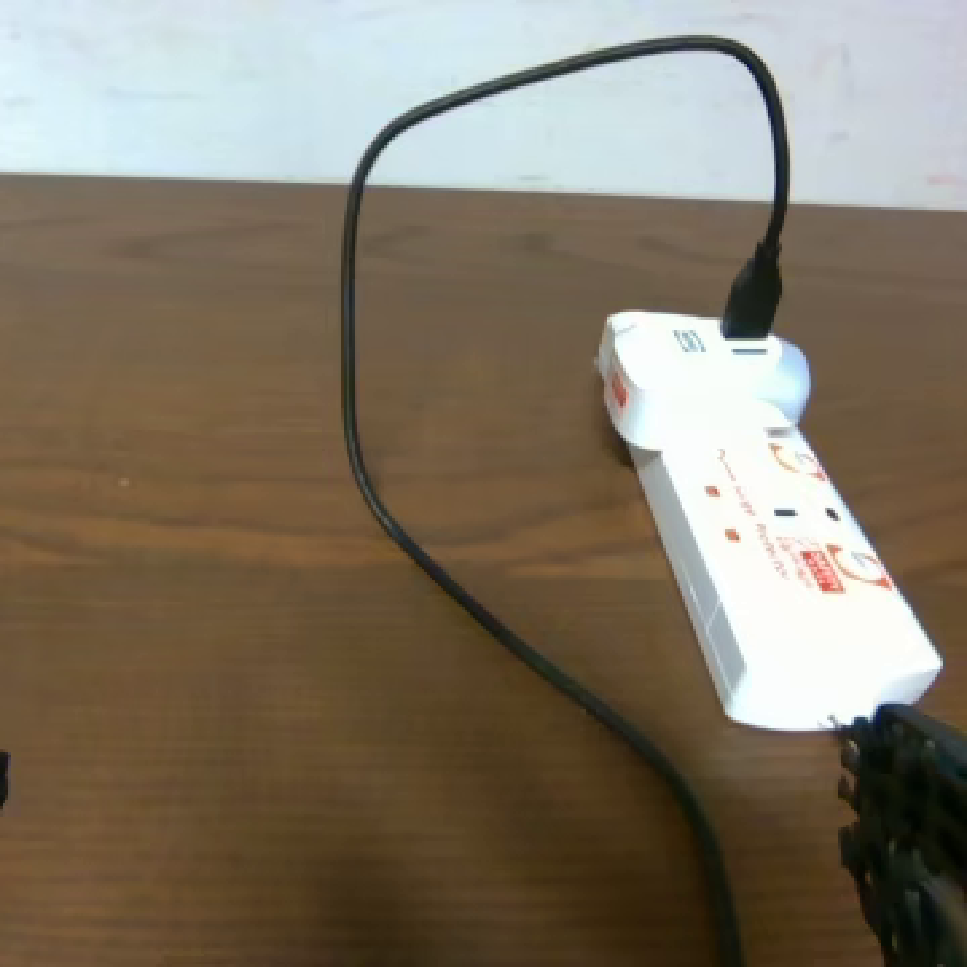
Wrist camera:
(1) Which one's further back, the black plug or the adapter? Answer in JSON.
Solution: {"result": "black plug"}
(2) Looking at the adapter, how wide is it? Give it in centimeters. Answer in JSON.
Solution: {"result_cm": 5.8}
